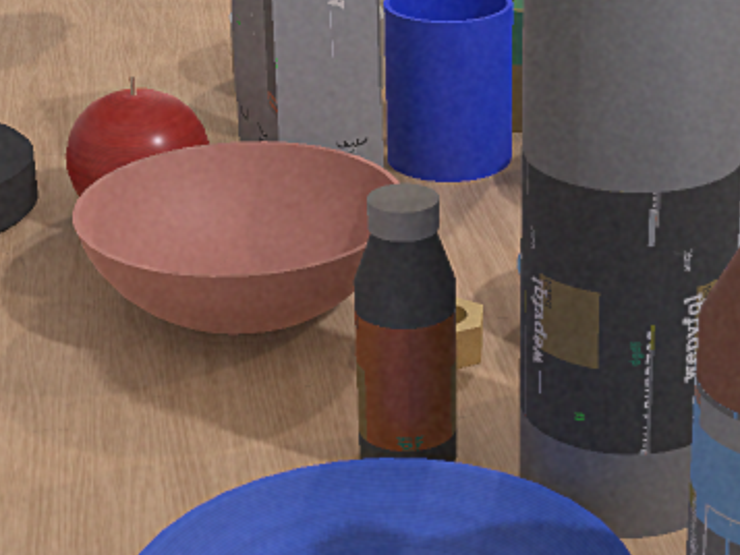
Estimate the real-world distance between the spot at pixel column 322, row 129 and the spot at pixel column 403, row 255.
26.8 centimeters.
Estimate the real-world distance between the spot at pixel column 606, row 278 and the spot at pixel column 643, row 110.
7.1 centimeters.
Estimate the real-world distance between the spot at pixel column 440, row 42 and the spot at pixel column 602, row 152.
38.1 centimeters.
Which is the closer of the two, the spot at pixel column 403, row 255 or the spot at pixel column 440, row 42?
The spot at pixel column 403, row 255.
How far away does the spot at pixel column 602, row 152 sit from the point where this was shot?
71.1 centimeters.
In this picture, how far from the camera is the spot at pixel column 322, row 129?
104.2 centimeters.
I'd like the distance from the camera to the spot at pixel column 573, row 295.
74.3 centimeters.
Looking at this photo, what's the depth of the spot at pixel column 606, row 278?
73.3 centimeters.
